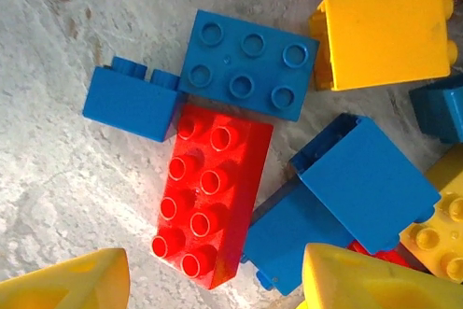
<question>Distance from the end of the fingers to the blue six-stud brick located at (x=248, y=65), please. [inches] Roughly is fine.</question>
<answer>Looks like 3 inches.</answer>
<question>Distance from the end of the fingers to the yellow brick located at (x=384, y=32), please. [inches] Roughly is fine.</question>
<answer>Looks like 4 inches.</answer>
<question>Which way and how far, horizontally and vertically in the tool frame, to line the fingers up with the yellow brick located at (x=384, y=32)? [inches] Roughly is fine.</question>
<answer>Shift 2 inches right and 2 inches up.</answer>
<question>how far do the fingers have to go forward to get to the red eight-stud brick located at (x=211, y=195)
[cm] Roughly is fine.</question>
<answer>4 centimeters ahead.</answer>
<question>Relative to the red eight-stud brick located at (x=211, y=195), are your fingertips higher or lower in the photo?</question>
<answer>In the photo, the fingertips appear lower than the red eight-stud brick located at (x=211, y=195).</answer>
